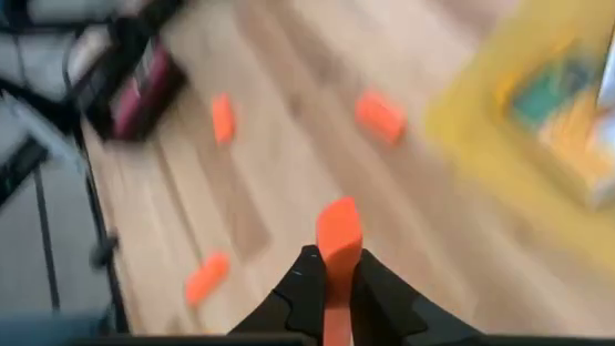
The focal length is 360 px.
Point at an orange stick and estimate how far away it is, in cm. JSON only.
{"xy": [206, 278], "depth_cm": 39.4}
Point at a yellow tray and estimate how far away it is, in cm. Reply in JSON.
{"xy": [610, 233], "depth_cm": 24.6}
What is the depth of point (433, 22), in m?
0.343
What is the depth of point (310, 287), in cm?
7.7
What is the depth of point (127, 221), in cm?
49.7
